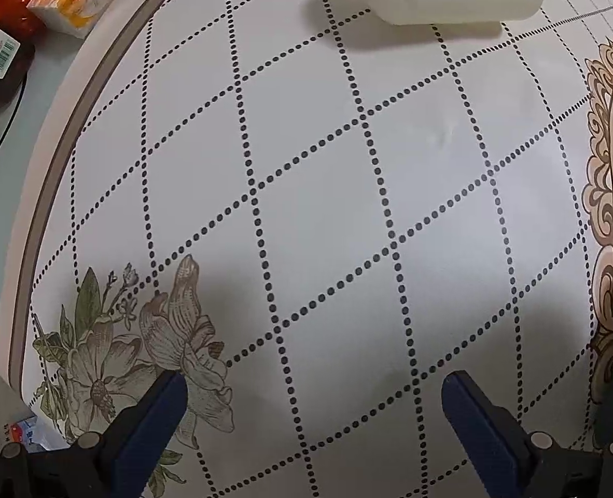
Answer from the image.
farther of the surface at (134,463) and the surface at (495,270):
the surface at (495,270)
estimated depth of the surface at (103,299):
22.6 cm
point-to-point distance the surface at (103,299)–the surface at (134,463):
20.3 cm
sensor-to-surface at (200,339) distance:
21.7 cm
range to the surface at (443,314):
20.4 cm
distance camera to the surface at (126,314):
22.3 cm
